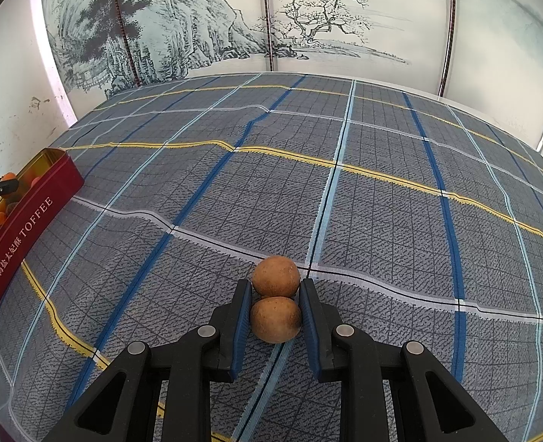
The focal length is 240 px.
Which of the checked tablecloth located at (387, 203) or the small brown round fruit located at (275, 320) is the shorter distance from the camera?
the small brown round fruit

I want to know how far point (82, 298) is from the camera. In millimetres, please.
about 122 millimetres

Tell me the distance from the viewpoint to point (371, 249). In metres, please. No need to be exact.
about 0.14 metres

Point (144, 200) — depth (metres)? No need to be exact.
about 0.19 metres

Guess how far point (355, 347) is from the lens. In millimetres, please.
about 67 millimetres

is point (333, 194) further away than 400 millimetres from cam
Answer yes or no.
no

